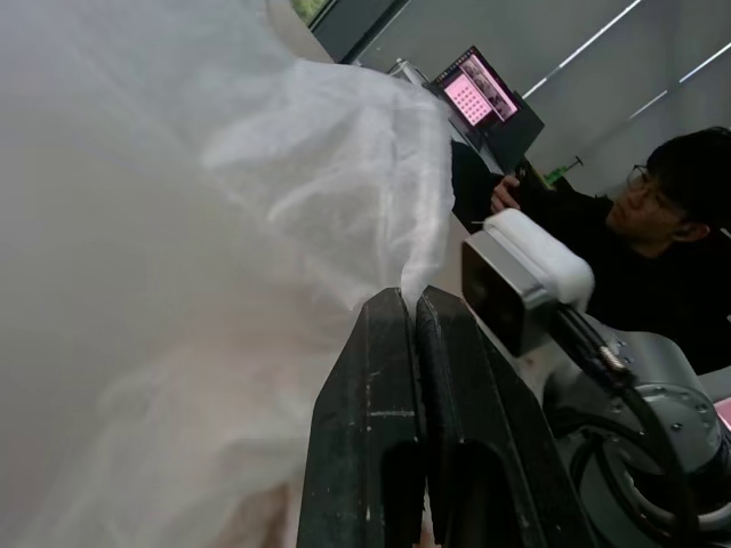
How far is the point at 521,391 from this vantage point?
6.6 cm

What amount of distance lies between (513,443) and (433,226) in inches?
2.15

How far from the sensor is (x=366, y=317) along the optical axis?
7.9cm

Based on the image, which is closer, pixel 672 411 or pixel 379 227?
pixel 379 227

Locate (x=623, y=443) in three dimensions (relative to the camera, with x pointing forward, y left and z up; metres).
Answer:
(0.230, -0.133, -0.087)

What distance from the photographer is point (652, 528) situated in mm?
246

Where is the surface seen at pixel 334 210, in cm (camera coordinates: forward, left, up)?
(12.5, 0.9, 1.8)

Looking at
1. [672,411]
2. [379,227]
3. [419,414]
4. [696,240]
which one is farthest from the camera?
[696,240]

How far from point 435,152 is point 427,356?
6.3 centimetres

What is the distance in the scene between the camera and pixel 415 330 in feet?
0.260

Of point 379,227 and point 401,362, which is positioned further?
point 379,227

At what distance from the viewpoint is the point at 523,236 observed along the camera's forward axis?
17.5cm

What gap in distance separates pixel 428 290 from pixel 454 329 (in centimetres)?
1.7

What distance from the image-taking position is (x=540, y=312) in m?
0.166

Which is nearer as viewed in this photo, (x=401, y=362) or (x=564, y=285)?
(x=401, y=362)

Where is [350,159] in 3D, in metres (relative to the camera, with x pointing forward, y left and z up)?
(0.126, 0.004, 0.033)

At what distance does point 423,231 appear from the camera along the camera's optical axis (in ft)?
0.333

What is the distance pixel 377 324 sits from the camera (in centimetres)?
7.7

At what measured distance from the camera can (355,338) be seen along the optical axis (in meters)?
0.076

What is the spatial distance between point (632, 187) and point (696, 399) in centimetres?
89.9

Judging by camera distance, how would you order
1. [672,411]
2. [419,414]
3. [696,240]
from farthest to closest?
[696,240], [672,411], [419,414]

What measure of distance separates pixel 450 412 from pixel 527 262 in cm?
12.2
